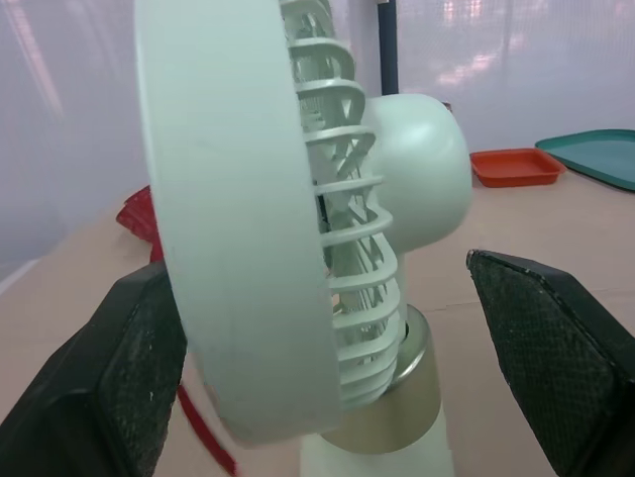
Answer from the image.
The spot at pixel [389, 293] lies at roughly 8cm from the camera.
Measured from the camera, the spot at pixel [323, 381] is 7cm away.
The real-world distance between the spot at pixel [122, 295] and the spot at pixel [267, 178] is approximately 4cm.
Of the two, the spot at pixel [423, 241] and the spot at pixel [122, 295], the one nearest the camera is the spot at pixel [122, 295].
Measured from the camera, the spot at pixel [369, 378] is 8cm away.
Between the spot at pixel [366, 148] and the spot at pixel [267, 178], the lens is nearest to the spot at pixel [267, 178].
